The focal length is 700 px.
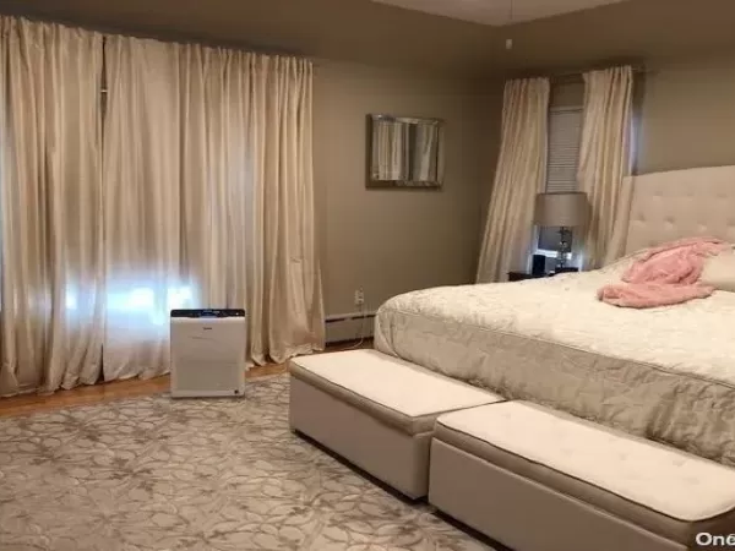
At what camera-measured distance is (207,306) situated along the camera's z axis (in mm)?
4716

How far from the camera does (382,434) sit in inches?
114

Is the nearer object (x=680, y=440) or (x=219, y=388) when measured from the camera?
(x=680, y=440)

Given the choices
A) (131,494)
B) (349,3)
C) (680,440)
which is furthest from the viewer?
(349,3)

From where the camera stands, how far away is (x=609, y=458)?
7.48 feet

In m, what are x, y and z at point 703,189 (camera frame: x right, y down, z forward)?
(2.21, -0.57, 4.52)

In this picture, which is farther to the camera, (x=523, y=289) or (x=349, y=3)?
(x=349, y=3)

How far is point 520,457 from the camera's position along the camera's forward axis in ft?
7.70

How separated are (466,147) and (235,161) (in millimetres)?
2273

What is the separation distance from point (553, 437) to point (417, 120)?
3.74 metres

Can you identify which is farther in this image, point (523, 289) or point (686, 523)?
point (523, 289)

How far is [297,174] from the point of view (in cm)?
500

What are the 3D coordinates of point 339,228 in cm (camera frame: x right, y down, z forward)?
(-21, -37, 544)

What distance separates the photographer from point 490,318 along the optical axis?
3184 millimetres

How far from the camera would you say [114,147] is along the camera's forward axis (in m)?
4.25

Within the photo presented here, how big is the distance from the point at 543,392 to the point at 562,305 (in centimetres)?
65

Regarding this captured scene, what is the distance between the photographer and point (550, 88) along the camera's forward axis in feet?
18.4

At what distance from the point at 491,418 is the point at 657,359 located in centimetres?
65

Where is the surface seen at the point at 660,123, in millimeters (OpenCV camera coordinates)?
(2084, -1083, 4888)

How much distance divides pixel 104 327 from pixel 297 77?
2.13 m

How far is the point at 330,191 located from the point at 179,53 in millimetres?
1495

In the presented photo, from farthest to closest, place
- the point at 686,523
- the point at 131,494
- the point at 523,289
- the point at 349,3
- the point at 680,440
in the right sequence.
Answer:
the point at 349,3 → the point at 523,289 → the point at 131,494 → the point at 680,440 → the point at 686,523

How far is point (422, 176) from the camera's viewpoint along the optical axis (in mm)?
5833
